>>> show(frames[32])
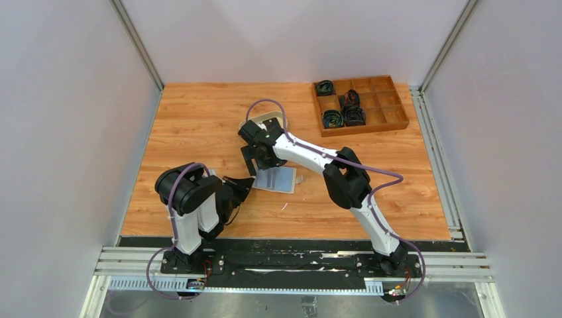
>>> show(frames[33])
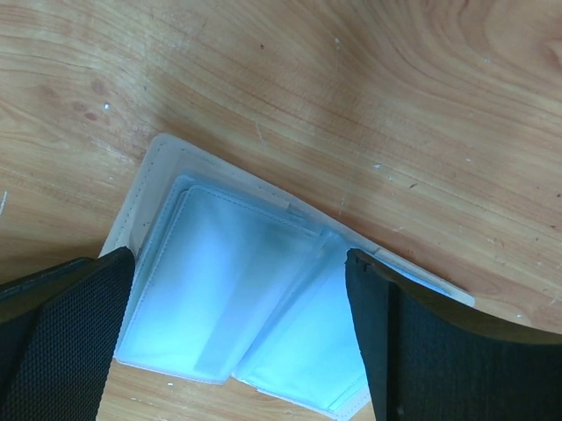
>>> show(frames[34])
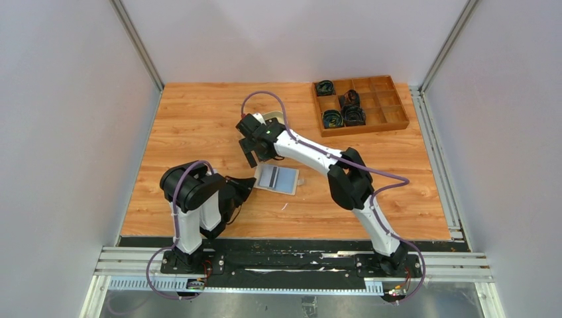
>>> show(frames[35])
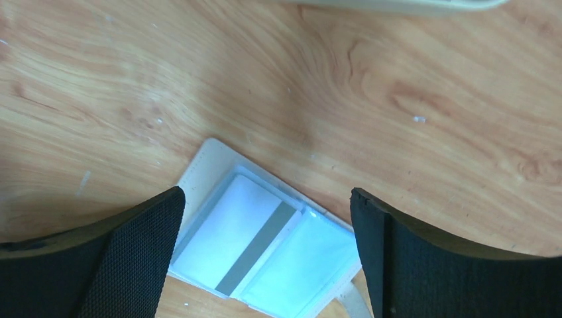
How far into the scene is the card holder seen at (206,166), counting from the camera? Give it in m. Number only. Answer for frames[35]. 0.195
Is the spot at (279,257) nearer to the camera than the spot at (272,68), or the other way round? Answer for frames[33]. spot at (272,68)
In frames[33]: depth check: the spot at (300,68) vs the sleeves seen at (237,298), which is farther sleeves seen at (237,298)
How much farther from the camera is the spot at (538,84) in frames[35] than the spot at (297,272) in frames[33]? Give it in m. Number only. 0.036
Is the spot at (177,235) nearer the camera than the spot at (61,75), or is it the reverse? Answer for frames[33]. spot at (61,75)
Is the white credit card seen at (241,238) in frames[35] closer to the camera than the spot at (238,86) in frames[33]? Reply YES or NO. NO
